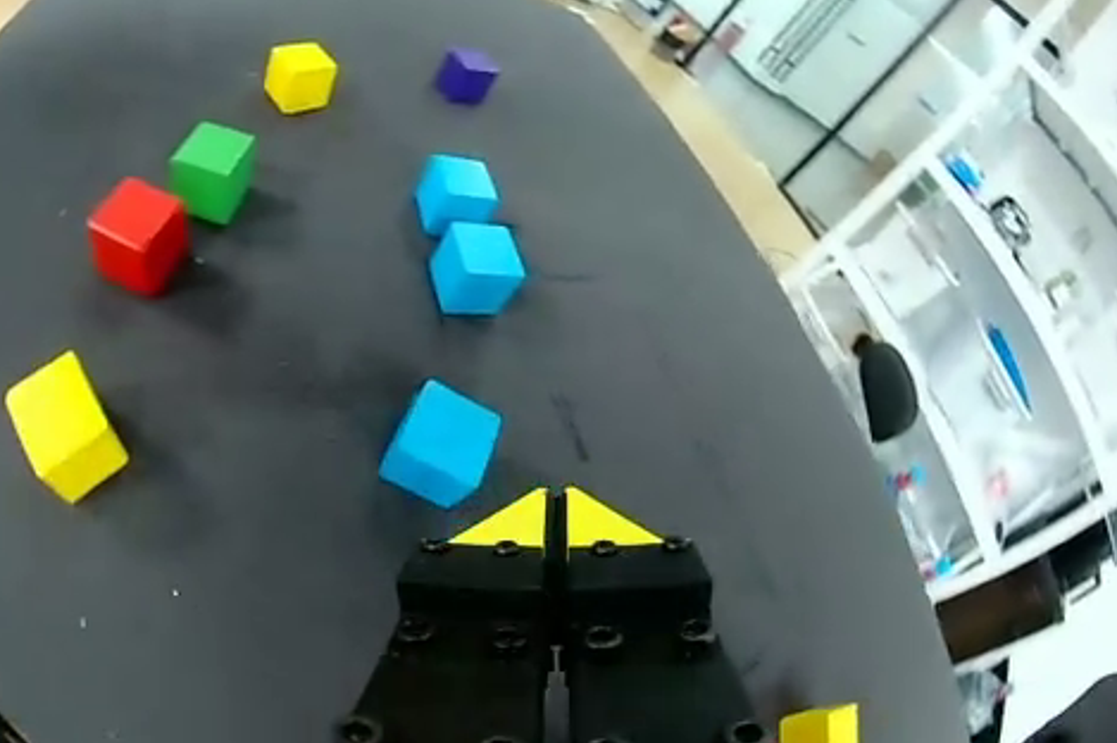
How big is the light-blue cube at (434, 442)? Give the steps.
True size ~ 3.0 cm
Edges: (402, 426), (485, 468)
Apparent size = sqrt((485 - 402)**2 + (468 - 426)**2) = 93 px
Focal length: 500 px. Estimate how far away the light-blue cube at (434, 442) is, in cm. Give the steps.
Depth = focal length * true size / apparent size = 500 * 3.0 / 93 = 16.1 cm
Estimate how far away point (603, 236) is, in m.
0.334
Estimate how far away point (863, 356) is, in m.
1.134
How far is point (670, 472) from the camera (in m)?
0.242
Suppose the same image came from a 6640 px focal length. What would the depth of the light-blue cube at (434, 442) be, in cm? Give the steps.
Depth = focal length * true size / apparent size = 6640 * 3.0 / 93 = 214.2 cm
